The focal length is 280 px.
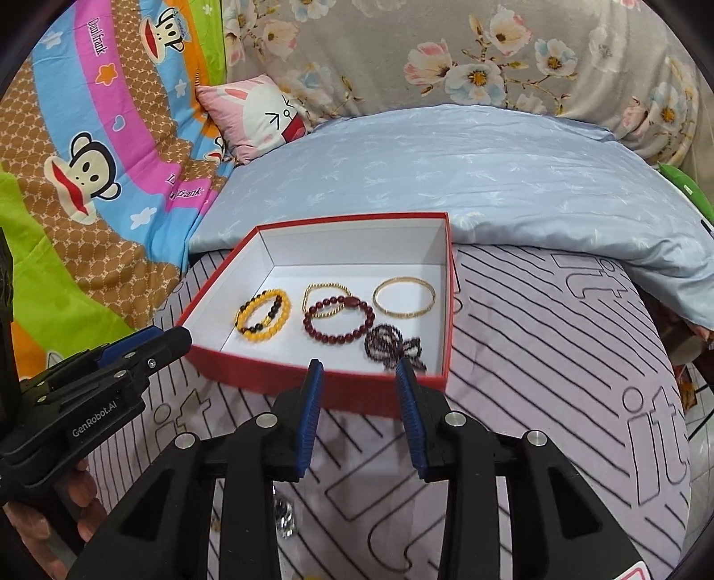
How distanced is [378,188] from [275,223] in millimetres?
173

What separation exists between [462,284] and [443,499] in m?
0.199

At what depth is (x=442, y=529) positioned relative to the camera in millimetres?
121

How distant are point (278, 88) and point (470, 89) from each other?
0.720 m

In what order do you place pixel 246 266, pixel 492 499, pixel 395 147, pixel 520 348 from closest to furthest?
1. pixel 492 499
2. pixel 520 348
3. pixel 246 266
4. pixel 395 147

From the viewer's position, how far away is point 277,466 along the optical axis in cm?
6.1

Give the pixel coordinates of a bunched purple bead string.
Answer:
[393,346]

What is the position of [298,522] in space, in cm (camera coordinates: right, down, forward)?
(-4.1, 15.1, 14.0)

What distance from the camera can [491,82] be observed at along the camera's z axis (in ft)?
2.165

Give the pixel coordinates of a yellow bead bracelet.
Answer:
(263, 333)

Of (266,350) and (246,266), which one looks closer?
(266,350)

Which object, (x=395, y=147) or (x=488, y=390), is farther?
(x=395, y=147)

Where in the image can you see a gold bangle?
(404, 297)

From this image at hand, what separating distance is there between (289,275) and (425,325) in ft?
0.596

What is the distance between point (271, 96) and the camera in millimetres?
756

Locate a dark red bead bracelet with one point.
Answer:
(339, 339)

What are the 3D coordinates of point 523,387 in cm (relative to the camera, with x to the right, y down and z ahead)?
(12.5, 6.7, 17.6)

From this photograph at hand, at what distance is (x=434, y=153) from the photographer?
488 millimetres

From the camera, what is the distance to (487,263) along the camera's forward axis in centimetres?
28.0

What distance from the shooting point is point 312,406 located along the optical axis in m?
0.087

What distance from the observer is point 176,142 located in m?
0.545
